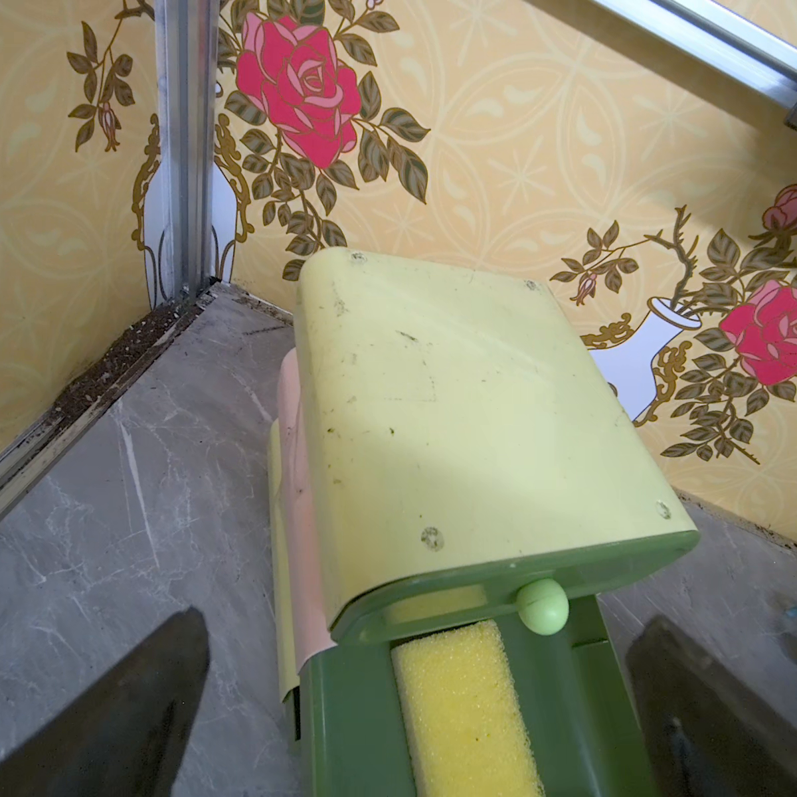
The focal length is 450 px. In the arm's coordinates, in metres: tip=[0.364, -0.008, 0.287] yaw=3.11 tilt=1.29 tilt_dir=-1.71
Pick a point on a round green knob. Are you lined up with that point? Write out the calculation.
Round green knob: pixel (542, 602)
Going straight down, the gripper lands: below the picture
Error right in the picture ~ 0.094 m
Error up in the picture ~ 0.050 m
Picture right, in the arm's axes = (cos(yaw), sin(yaw)) = (cos(3.11), sin(3.11)) = (-1.000, 0.032)
Picture up, in the arm's axes = (-sin(yaw), cos(yaw)) = (-0.032, -1.000)
Move = error right * picture right + error up * picture up = 0.094 * (-1.000, 0.032) + 0.050 * (-0.032, -1.000) = (-0.096, -0.047) m
New position = tip + move = (0.364, -0.008) + (-0.096, -0.047) = (0.268, -0.055) m
Distance to move = sqrt((-0.096)**2 + (-0.047)**2) = 0.107 m
Lined up (within 0.02 m)? 0.107 >= 0.02, so no
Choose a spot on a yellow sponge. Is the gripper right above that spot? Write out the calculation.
Yellow sponge: pixel (467, 732)
Going straight down, the gripper lands: below the picture
Error right in the picture ~ 0.097 m
Error up in the picture ~ 0.019 m
Picture right, in the arm's axes = (cos(yaw), sin(yaw)) = (cos(3.11), sin(3.11)) = (-1.000, 0.032)
Picture up, in the arm's axes = (-sin(yaw), cos(yaw)) = (-0.032, -1.000)
Move = error right * picture right + error up * picture up = 0.097 * (-1.000, 0.032) + 0.019 * (-0.032, -1.000) = (-0.098, -0.016) m
New position = tip + move = (0.364, -0.008) + (-0.098, -0.016) = (0.266, -0.024) m
Distance to move = sqrt((-0.098)**2 + (-0.016)**2) = 0.099 m
Lined up (within 0.02 m)? 0.099 >= 0.02, so no
